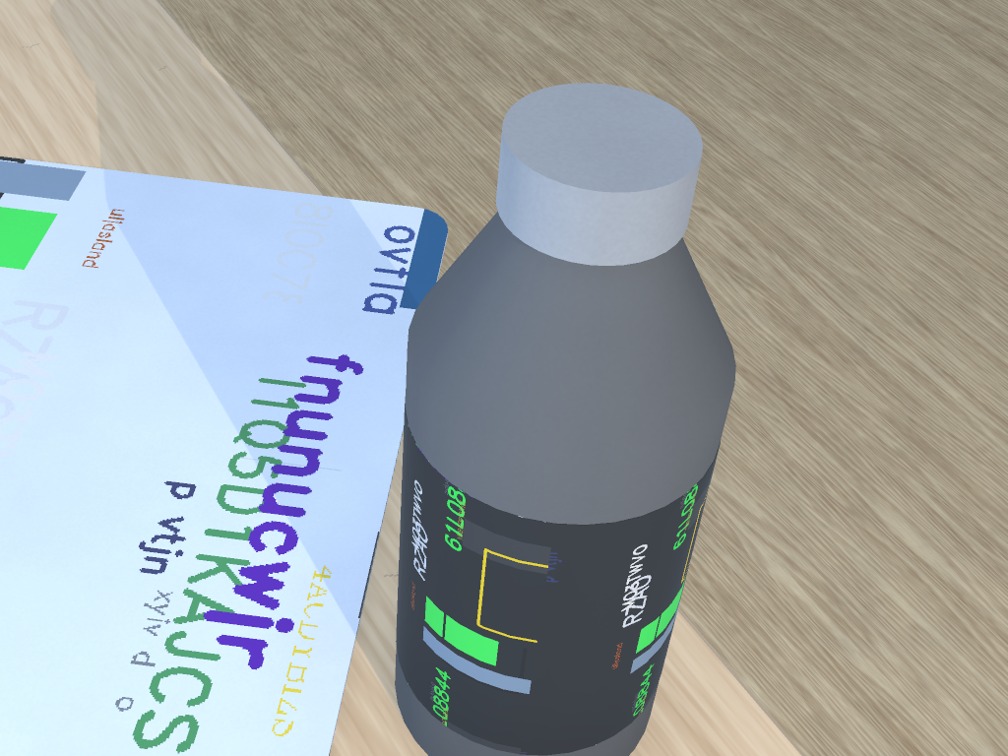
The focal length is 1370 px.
### In this picture, how far from the camera is the spot at pixel (485, 336)?
(A) 98.0 centimeters
(B) 35.3 centimeters
(C) 21.2 centimeters
(D) 58.9 centimeters
C

### Which is closer: the spot at pixel (422, 197), the bottle @ (559, 438)?
(A) the bottle @ (559, 438)
(B) the spot at pixel (422, 197)
A

### Depth of the spot at pixel (612, 94) from the viewer?
(A) 14.2 centimeters
(B) 21.3 centimeters
B

### Find the distance between the spot at pixel (309, 9) and the camera.
(A) 468.5 centimeters
(B) 235.7 centimeters
B

### Which is farther out, the spot at pixel (897, 368) or the spot at pixel (521, 579)?
(A) the spot at pixel (521, 579)
(B) the spot at pixel (897, 368)
B

### Please determine how far apart the bottle @ (559, 438) and the spot at pixel (485, 336) are. Use cm.
2.0 centimeters

### I want to know how far the spot at pixel (203, 610) is from the camera.
(A) 43.4 centimeters
(B) 30.1 centimeters
B

